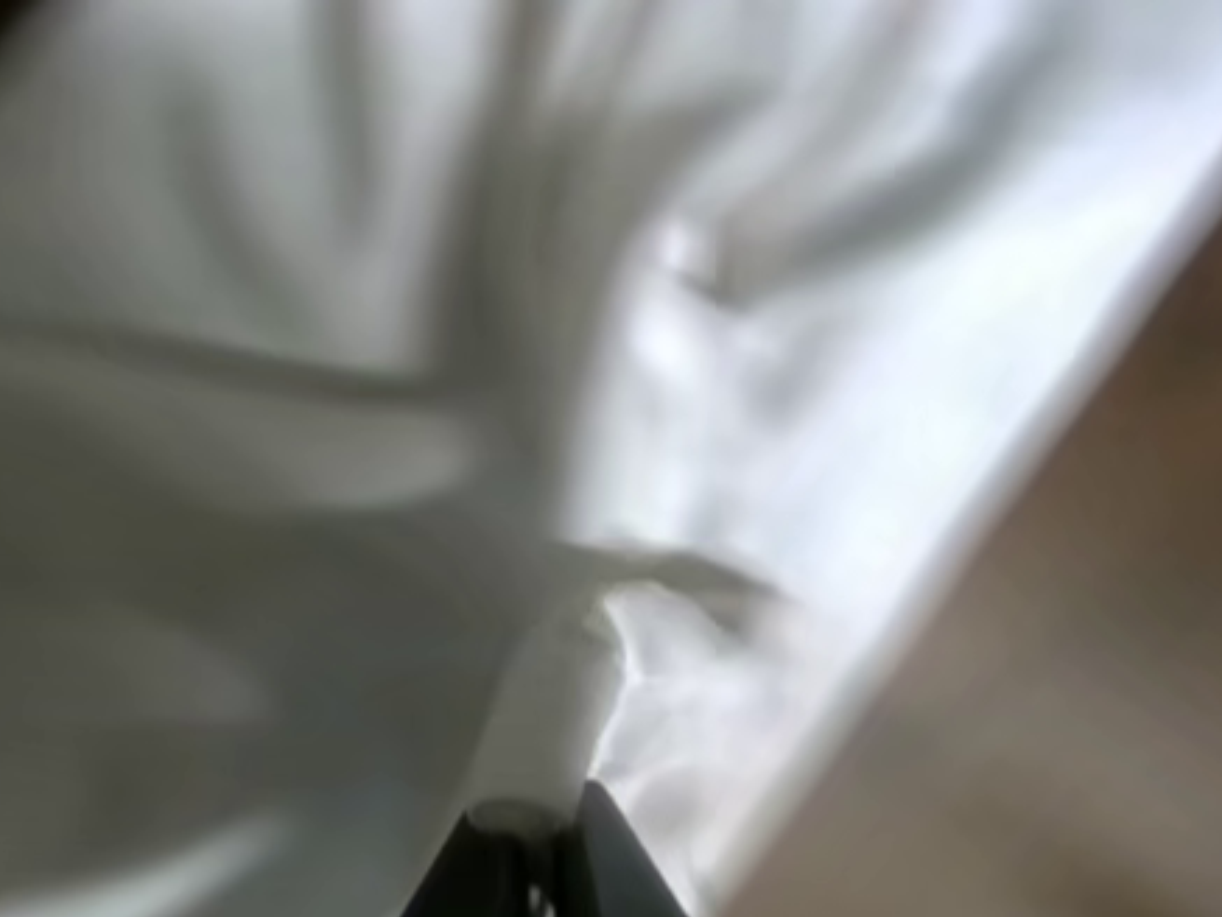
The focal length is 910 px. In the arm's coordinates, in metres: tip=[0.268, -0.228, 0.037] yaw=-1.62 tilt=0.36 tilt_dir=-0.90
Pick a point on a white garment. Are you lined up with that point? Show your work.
White garment: at (348, 306)
Going straight down, the gripper lands at: (457, 667)
Gap right in the image ≈ -0.015 m
Gap up in the image ≈ 0.053 m
Image right, in the arm's axes = (cos(yaw), sin(yaw)) = (cos(-1.62), sin(-1.62)) = (-0.049, -0.999)
Image up, in the arm's axes = (-sin(yaw), cos(yaw)) = (0.999, -0.049)
Move = gap right × image right + gap up × image up = -0.015 × (-0.049, -0.999) + 0.053 × (0.999, -0.049) = (0.054, 0.012) m
Goal = tip + move = (0.268, -0.228) + (0.054, 0.012) = (0.322, -0.216) m
Length of the move = √(0.054² + 0.012²) = 0.055 m
Lined up (within 0.02 m)? 0.055 ≥ 0.02, so no
